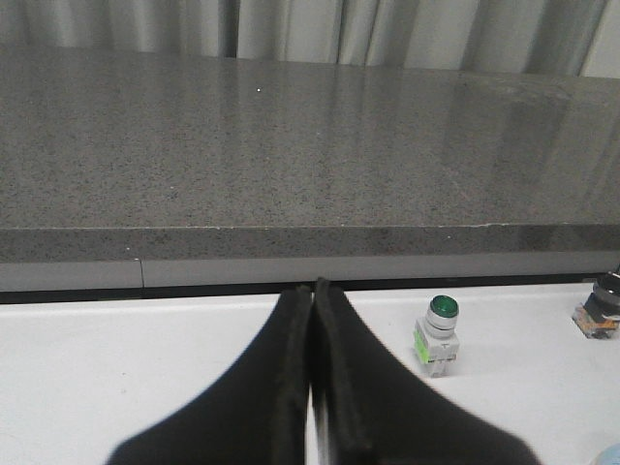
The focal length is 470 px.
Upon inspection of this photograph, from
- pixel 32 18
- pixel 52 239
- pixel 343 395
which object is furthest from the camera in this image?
pixel 32 18

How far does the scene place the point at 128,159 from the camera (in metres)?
0.585

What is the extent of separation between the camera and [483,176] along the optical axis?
62.1cm

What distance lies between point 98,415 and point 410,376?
40.5 cm

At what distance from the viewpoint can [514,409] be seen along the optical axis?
434 millimetres

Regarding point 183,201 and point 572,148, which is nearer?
point 183,201

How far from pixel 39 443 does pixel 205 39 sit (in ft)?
2.711

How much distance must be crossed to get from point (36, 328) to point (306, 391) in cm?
47.6

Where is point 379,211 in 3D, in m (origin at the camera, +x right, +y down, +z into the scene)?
(0.076, 0.001, 0.530)

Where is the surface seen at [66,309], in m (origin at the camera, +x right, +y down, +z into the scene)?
(-0.256, 0.103, 0.502)

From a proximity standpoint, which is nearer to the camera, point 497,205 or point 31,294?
point 31,294

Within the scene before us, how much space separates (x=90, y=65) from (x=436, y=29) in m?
0.738

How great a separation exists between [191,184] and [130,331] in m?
0.172

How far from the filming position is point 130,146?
0.616m

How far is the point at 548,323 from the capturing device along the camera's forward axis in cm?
52.9

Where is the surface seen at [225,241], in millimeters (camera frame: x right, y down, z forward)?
(-88, 32, 489)

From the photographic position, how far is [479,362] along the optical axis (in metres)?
0.477

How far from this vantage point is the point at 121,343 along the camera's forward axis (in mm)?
469

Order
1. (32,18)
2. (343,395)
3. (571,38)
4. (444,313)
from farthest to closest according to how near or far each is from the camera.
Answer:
(571,38), (32,18), (444,313), (343,395)

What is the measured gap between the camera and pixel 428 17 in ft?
3.551

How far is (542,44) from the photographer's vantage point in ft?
3.720

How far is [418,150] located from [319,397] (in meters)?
0.612

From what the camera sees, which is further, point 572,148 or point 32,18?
point 32,18
